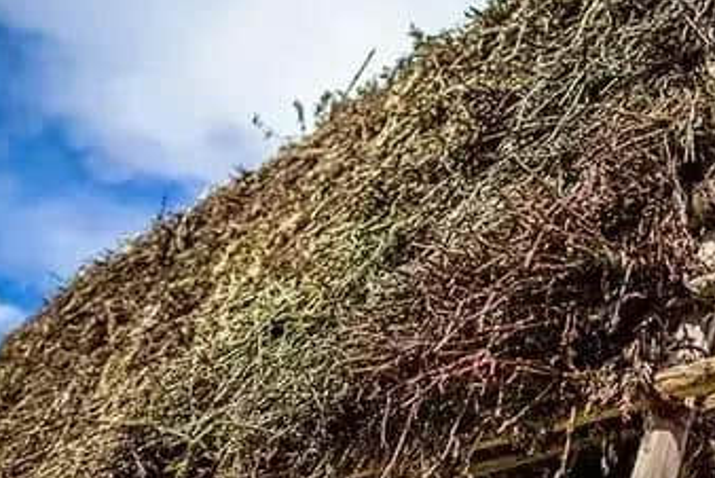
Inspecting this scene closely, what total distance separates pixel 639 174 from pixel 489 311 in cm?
74

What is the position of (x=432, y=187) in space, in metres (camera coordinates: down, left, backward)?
(-0.25, -0.36, -4.52)

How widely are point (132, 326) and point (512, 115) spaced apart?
391 centimetres

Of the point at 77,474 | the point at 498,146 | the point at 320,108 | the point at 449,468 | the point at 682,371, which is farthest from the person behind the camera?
the point at 320,108

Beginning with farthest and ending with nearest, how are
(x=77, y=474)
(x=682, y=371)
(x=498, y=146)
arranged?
(x=77, y=474) > (x=498, y=146) > (x=682, y=371)

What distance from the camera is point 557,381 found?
322 cm

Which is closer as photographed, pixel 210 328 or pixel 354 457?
pixel 354 457

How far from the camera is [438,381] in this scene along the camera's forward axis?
3.35 m

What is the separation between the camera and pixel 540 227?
11.1 ft

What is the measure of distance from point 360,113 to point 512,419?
367 centimetres

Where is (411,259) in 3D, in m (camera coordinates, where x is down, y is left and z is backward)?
(0.09, -0.25, -4.29)

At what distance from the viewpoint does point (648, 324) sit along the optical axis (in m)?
3.14

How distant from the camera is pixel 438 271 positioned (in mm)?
3674

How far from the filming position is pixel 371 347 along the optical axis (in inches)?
149

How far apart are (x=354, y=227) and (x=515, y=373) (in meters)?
1.83

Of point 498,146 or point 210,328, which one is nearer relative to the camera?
point 498,146

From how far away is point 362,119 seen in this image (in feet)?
20.9

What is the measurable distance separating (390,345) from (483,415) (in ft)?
1.63

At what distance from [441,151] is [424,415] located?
1.56 meters

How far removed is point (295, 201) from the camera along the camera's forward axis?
6.46 meters

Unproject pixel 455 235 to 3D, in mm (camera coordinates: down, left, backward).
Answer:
(-13, -402, -3815)

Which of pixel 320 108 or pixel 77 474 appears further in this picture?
pixel 320 108

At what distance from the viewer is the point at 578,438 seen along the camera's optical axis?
3.33m
